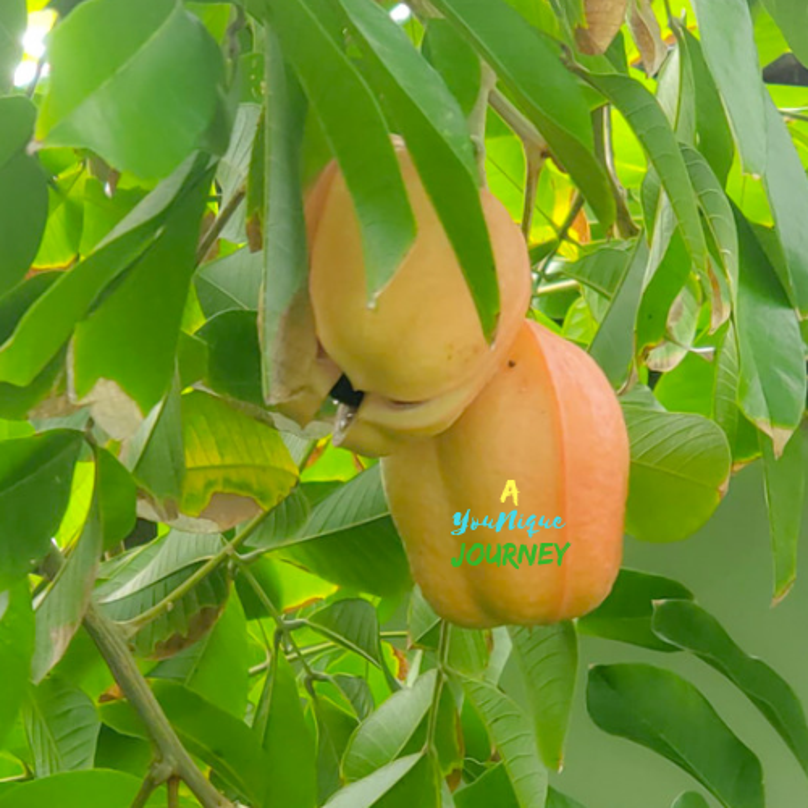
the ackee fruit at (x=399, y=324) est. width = 57 mm
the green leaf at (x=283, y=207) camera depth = 452 mm
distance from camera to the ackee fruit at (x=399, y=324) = 472 mm
